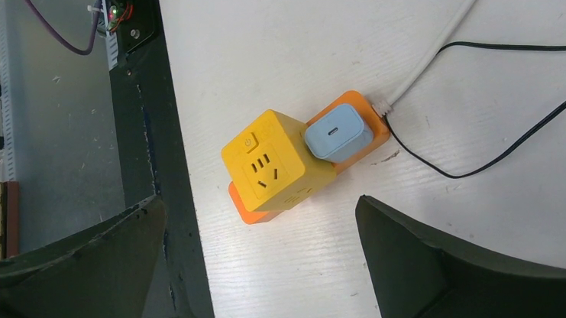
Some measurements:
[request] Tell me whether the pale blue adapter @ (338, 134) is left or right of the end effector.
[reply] right
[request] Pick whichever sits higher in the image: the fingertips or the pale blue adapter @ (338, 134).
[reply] the pale blue adapter @ (338, 134)
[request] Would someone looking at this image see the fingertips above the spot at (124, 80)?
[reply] no
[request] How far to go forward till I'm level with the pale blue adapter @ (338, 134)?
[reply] 8.4 centimeters
